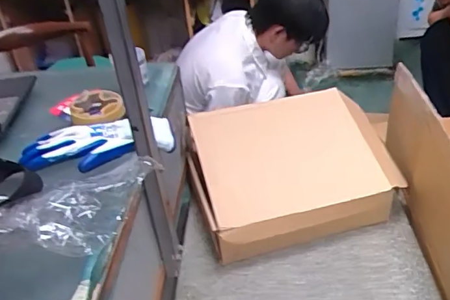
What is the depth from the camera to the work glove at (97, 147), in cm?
65.7
